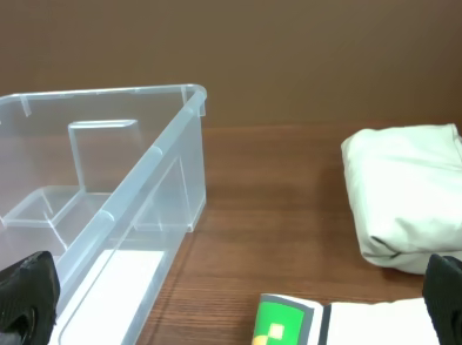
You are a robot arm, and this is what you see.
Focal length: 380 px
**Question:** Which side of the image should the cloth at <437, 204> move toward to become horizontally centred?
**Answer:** Left

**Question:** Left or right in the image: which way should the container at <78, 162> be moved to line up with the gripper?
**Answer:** Right

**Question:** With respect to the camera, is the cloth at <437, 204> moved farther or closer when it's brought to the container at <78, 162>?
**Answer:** Farther

